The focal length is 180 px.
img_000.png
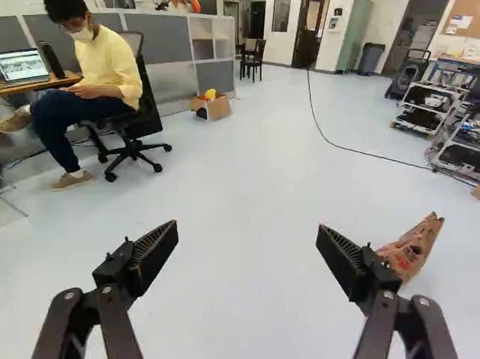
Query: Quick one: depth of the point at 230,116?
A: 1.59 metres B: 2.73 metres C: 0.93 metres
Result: B
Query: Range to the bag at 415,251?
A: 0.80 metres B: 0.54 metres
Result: A
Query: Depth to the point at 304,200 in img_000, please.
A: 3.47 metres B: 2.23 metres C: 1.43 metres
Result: C
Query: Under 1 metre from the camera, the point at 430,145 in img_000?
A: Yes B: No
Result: B
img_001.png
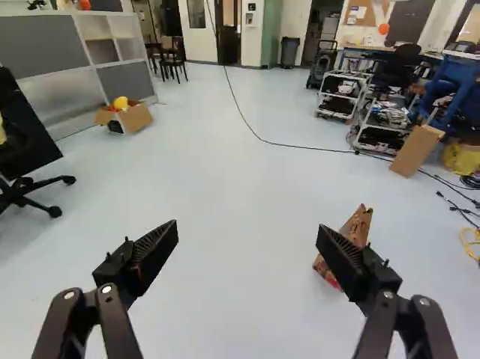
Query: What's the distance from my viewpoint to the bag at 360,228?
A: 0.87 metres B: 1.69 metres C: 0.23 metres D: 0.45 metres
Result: A
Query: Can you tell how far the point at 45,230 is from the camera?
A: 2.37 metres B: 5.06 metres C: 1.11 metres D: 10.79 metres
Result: C
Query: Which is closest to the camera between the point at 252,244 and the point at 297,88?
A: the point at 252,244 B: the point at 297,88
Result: A
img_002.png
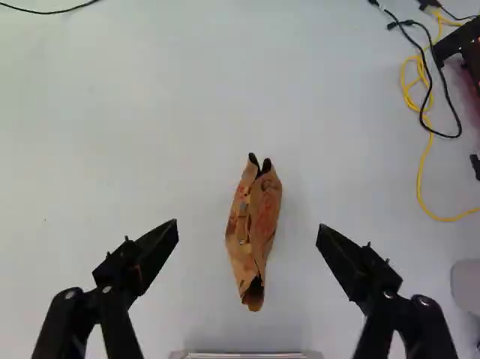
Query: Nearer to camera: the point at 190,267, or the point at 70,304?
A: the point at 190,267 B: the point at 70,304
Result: B
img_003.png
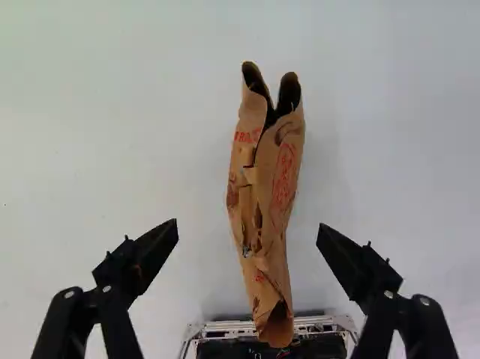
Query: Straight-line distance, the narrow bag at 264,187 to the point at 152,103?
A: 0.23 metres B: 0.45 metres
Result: B
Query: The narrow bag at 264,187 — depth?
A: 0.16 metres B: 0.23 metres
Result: B
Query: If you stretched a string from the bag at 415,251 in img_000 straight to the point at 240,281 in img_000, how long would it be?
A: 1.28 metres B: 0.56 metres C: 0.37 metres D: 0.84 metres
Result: D
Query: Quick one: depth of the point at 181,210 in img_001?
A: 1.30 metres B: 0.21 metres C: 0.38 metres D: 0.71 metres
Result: A
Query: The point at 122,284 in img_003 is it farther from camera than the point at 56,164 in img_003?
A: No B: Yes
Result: A
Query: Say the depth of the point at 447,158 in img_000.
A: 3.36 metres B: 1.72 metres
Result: B
